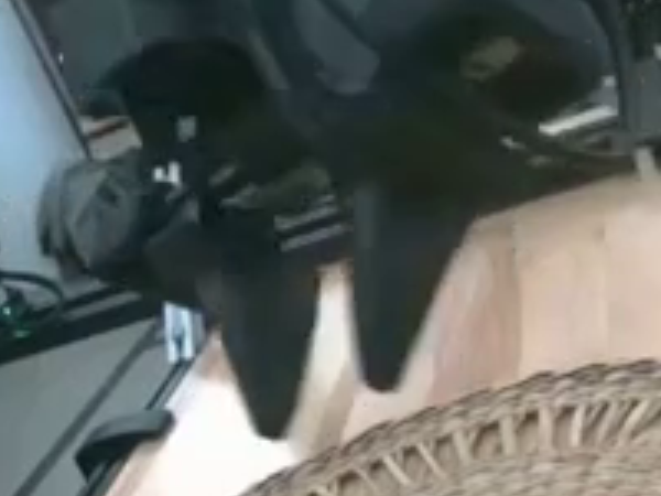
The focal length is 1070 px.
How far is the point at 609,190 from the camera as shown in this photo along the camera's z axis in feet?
2.342

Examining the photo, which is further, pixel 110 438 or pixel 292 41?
pixel 110 438

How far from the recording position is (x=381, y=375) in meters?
0.296

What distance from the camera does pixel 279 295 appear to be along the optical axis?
352 mm

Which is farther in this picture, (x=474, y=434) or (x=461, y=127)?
(x=474, y=434)

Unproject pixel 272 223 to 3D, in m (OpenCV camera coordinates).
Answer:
(-0.020, -0.008, 0.368)

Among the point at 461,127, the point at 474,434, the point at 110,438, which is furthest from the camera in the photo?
the point at 110,438

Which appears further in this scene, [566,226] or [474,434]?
[566,226]

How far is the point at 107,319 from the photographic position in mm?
839

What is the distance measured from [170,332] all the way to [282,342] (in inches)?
16.33

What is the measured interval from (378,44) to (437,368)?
0.285 meters

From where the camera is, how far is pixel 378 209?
308mm

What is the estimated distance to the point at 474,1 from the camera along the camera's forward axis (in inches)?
10.97

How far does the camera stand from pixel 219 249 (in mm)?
347

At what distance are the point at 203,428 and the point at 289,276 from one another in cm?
26.3

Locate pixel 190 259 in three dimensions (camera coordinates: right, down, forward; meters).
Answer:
(-0.046, 0.004, 0.354)

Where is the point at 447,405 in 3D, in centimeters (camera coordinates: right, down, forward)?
(5.5, 7.4, 50.1)

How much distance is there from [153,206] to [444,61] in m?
0.119

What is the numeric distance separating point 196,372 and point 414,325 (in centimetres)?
39.9

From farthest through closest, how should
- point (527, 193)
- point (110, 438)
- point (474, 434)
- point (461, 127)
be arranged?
point (527, 193), point (110, 438), point (474, 434), point (461, 127)

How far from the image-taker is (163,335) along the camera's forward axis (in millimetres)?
778

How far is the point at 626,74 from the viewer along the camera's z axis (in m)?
0.721

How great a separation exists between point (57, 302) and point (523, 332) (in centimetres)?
47.3
